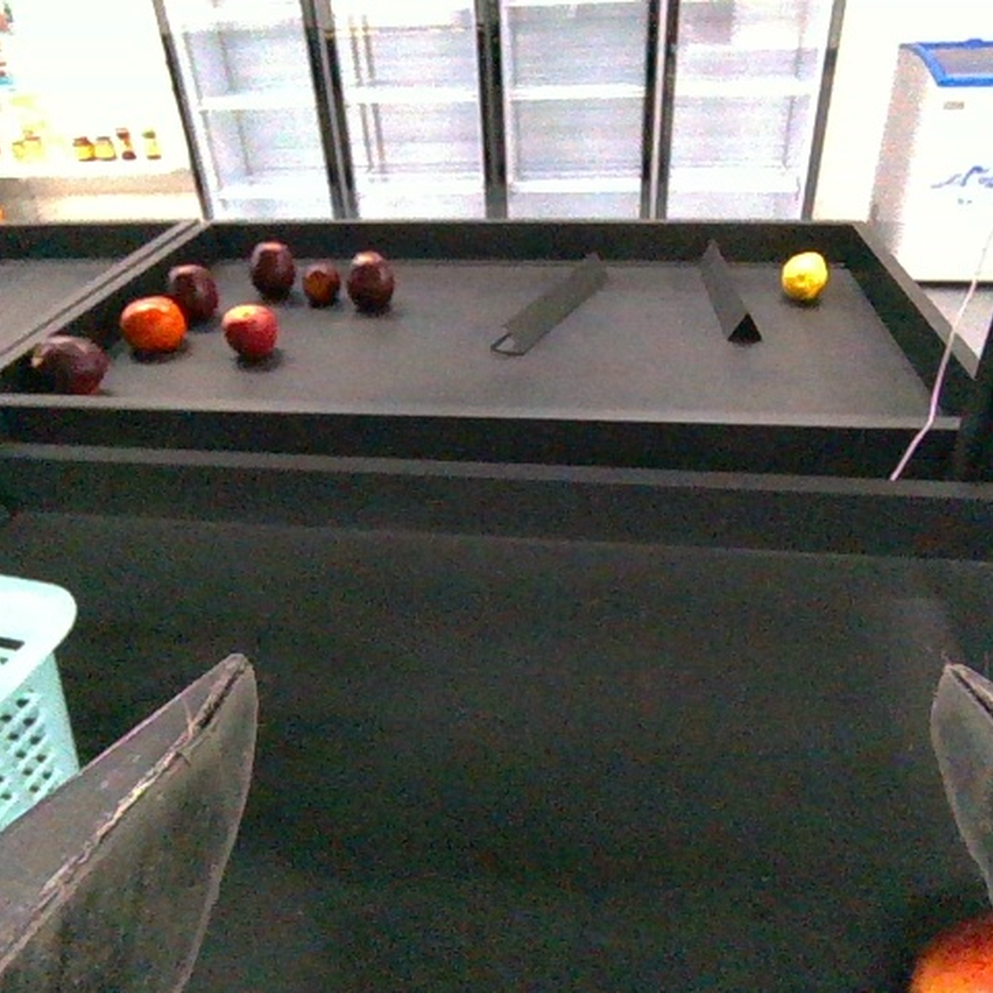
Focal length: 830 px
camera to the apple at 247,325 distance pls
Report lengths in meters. It's 1.128 meters away.
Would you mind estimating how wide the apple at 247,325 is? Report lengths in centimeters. It's about 6.9 centimeters across.
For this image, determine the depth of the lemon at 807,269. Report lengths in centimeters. Its depth is about 125.0 centimeters.
